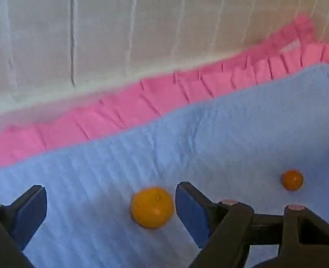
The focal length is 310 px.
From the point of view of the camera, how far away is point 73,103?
374 mm

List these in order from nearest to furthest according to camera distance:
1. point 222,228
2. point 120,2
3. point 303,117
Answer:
point 222,228, point 120,2, point 303,117

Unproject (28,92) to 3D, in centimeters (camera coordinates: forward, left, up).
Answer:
(34.6, 16.4, 4.9)

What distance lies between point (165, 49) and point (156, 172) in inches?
7.33

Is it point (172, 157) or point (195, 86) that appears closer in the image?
point (172, 157)

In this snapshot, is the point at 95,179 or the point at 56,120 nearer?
the point at 95,179

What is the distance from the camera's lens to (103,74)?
392mm

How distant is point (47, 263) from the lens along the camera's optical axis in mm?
234

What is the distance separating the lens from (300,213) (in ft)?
0.307

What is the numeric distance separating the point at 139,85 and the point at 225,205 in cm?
32.7

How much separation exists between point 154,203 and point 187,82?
0.211 metres

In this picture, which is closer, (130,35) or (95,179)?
(95,179)

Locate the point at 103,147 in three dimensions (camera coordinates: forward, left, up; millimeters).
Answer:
(337, 68, -15)

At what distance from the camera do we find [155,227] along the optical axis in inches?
10.91

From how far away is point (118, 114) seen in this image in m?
0.373

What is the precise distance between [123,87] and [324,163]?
305 millimetres

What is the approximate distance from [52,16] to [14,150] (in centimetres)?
15.3

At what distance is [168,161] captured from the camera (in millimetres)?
345

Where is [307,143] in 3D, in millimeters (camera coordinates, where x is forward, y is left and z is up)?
(418, -211, -17)

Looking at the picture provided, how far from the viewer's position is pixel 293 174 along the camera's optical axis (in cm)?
34.6

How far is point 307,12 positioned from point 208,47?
0.285 metres

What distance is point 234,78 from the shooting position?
47.5 cm

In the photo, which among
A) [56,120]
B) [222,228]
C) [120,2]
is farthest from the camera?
[56,120]
